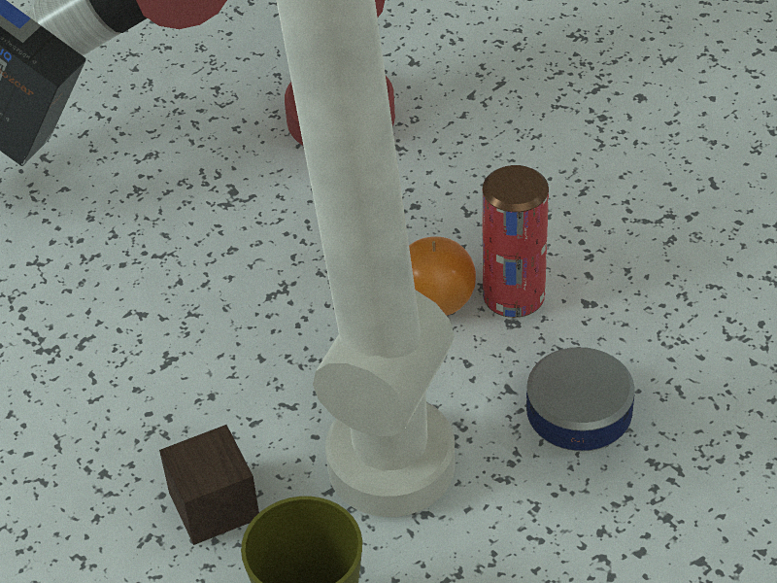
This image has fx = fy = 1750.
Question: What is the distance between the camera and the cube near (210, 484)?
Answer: ~1.31 m

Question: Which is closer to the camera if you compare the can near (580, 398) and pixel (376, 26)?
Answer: pixel (376, 26)

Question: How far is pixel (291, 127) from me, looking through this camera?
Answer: ~1.63 m

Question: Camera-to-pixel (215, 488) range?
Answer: ~1.31 m

